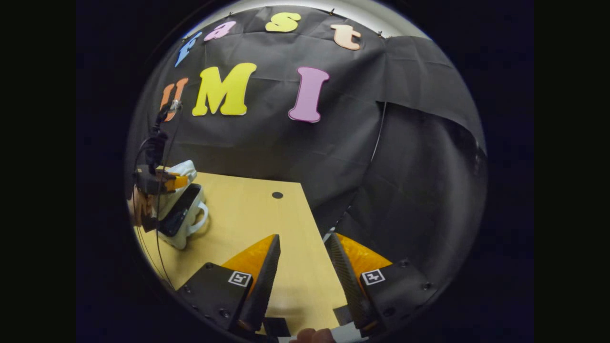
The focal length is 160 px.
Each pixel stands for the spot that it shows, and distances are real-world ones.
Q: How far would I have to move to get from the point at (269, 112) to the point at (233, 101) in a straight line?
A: 0.207 metres
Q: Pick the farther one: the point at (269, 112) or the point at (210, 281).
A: the point at (269, 112)
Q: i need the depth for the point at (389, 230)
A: 0.795 metres
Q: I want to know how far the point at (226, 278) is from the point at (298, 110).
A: 0.810 metres
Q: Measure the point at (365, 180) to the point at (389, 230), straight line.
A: 0.412 metres
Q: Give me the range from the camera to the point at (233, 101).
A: 0.627 metres
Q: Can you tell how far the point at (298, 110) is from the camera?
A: 0.708 metres
